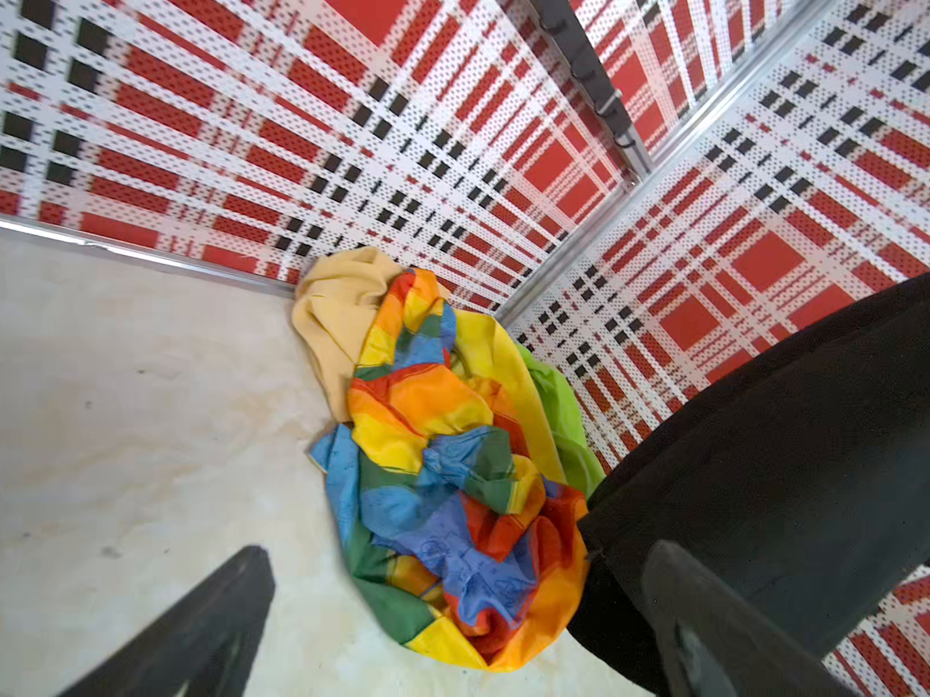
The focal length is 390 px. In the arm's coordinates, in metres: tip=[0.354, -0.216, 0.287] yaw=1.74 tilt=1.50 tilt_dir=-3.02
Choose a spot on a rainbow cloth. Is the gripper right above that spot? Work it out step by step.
Rainbow cloth: pixel (437, 460)
Where the gripper would land: below the picture
Offset right in the picture ≈ 0.121 m
Offset up in the picture ≈ 0.246 m
Picture right, in the arm's axes = (cos(yaw), sin(yaw)) = (cos(1.74), sin(1.74)) = (-0.168, 0.986)
Picture up, in the arm's axes = (-sin(yaw), cos(yaw)) = (-0.986, -0.168)
Move = offset right × picture right + offset up × picture up = 0.121 × (-0.168, 0.986) + 0.246 × (-0.986, -0.168) = (-0.263, 0.078) m
Goal = tip + move = (0.354, -0.216) + (-0.263, 0.078) = (0.091, -0.138) m
Length of the move = √((-0.263)² + 0.078²) = 0.274 m
Lined up (within 0.02 m)? 0.274 ≥ 0.02, so no
